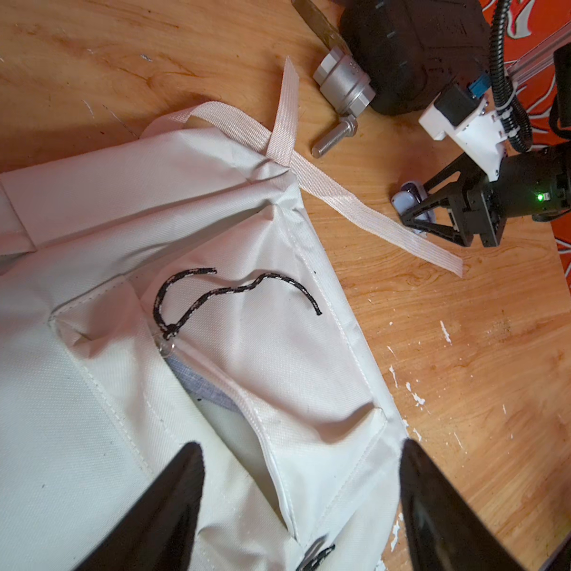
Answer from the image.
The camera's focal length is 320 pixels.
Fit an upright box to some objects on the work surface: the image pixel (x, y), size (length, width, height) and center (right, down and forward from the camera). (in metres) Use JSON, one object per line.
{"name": "metal bolt", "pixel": [347, 126], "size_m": [0.062, 0.020, 0.019], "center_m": [0.050, -0.151, 0.344]}

